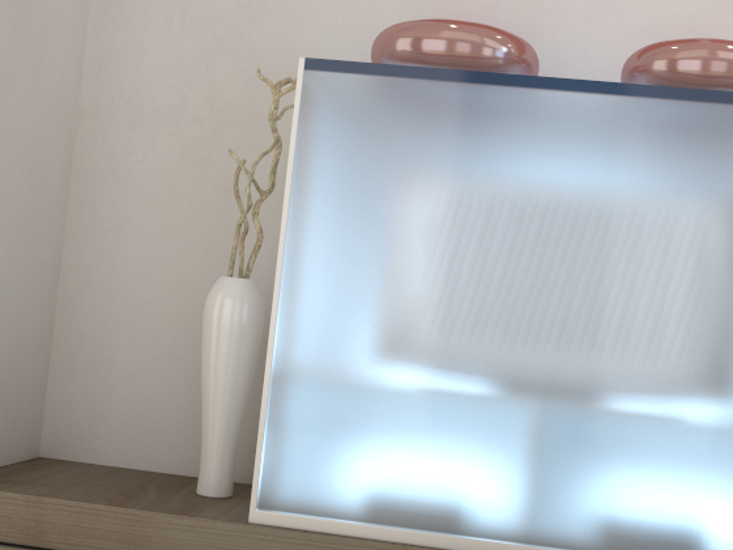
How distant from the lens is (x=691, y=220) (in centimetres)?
327

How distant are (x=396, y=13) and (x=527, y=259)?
1234mm

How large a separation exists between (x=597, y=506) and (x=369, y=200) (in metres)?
1.10

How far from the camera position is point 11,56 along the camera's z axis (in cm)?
377

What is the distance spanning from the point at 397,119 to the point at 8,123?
1.31 metres

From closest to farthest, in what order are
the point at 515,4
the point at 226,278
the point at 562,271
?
the point at 562,271 → the point at 226,278 → the point at 515,4

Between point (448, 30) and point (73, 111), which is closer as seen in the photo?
point (448, 30)

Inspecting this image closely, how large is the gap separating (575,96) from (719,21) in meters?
0.92

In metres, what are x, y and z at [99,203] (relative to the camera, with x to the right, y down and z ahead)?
(-0.97, -0.26, 4.28)

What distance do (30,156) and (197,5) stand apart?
32.6 inches

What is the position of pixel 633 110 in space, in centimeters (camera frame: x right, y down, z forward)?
(77, -47, 331)

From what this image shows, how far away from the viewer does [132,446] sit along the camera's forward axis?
4.22 metres

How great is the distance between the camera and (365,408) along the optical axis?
3398 mm

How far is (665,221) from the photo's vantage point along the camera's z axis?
3280 millimetres

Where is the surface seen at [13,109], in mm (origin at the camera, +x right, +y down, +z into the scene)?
(-1147, -540, 3822)

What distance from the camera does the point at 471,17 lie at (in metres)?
4.08

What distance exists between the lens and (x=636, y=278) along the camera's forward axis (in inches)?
129

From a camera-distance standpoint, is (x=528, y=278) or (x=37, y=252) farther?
(x=37, y=252)

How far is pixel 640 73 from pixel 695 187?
0.43 meters

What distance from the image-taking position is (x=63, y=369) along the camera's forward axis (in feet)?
14.0

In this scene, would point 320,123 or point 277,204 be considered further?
point 277,204

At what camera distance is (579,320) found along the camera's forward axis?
3.31m

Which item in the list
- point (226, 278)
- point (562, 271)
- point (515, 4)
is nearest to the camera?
point (562, 271)
